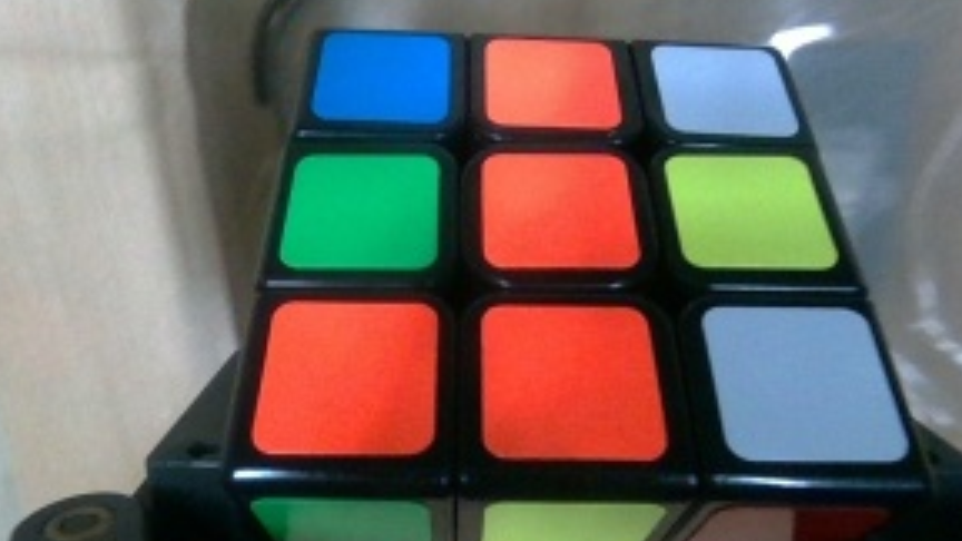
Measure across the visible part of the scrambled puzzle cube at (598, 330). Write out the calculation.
Real size ≈ 6.0 cm
Endpoints: (252, 330), (880, 330)
Size in pixels = 880 - 252 = 628 px
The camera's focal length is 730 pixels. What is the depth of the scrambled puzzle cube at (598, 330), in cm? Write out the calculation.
Distance = focal length · real size / size in pixels = 730 · 6.0 / 628 = 7.0 cm
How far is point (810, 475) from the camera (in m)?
0.063
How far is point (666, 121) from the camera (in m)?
0.082
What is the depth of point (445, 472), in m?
0.062
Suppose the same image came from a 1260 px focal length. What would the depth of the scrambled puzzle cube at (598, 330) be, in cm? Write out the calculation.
Distance = focal length · real size / size in pixels = 1260 · 6.0 / 628 = 12.0 cm
